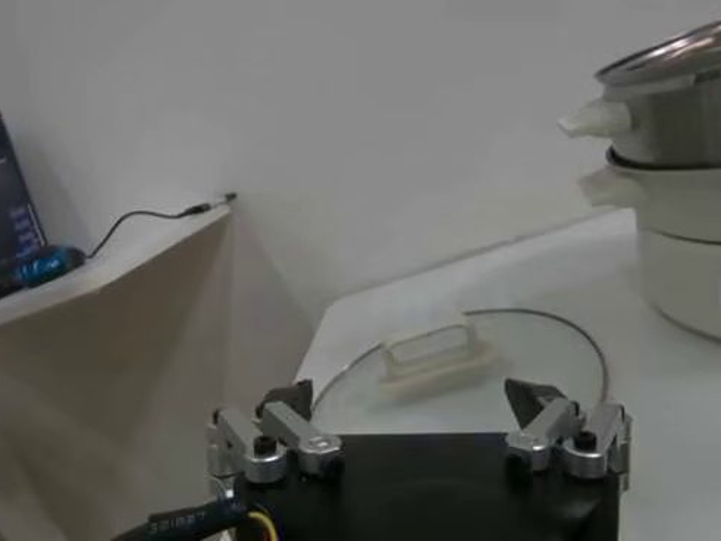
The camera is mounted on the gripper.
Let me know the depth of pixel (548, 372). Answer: Approximately 16.2 inches
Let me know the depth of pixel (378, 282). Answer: Approximately 31.0 inches
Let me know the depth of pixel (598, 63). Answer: Approximately 25.4 inches
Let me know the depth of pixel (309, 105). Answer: Approximately 28.2 inches
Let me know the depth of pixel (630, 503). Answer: Approximately 10.7 inches
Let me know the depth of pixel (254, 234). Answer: Approximately 31.1 inches
